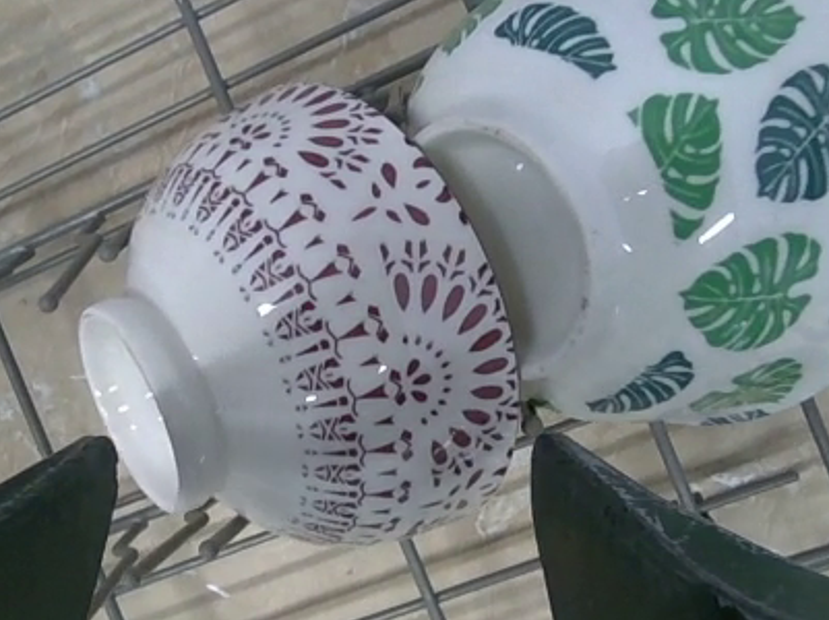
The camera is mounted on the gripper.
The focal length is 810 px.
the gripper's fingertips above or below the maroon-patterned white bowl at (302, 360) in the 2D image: below
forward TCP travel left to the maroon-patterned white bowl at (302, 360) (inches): 0.5
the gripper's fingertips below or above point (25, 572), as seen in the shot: above
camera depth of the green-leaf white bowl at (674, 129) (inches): 5.2
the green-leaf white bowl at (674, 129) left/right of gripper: right
